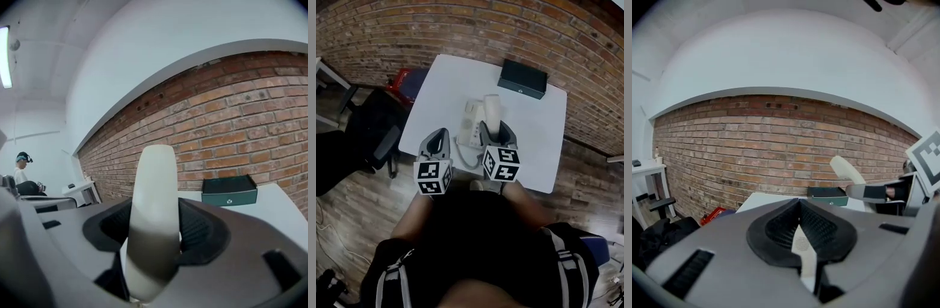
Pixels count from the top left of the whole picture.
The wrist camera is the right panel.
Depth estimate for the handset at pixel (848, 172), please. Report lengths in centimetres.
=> 16.3 centimetres
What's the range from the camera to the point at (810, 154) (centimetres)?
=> 60.6 centimetres
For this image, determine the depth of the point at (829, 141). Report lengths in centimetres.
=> 59.4 centimetres
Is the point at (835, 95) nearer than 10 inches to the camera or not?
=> no
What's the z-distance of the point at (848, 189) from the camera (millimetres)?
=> 137 millimetres
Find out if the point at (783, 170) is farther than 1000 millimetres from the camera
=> no
